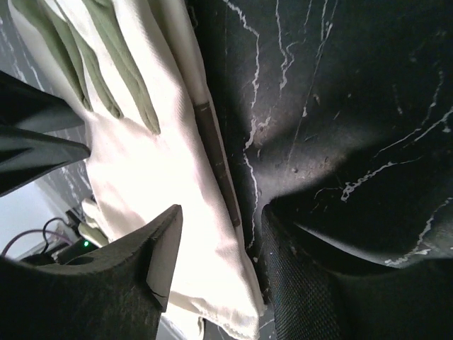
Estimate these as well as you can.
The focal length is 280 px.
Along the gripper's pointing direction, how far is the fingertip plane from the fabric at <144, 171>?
33 millimetres
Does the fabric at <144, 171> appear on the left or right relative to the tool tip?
left
